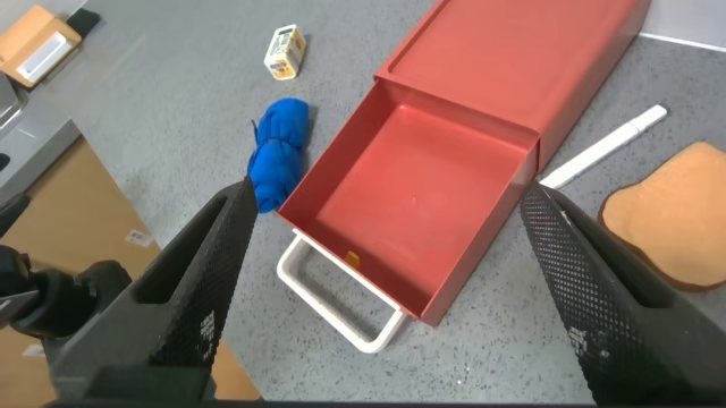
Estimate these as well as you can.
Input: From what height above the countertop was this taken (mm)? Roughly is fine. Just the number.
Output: 358
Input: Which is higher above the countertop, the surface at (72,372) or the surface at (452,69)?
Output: surface at (72,372)
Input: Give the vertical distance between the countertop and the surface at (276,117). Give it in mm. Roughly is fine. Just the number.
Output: 48
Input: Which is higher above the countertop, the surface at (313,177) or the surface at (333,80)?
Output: surface at (313,177)
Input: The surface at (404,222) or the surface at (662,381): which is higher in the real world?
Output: surface at (662,381)
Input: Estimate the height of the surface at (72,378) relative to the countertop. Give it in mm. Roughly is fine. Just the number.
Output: 310
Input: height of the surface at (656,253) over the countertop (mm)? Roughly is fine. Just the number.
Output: 21
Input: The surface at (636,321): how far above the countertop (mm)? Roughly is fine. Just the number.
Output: 269
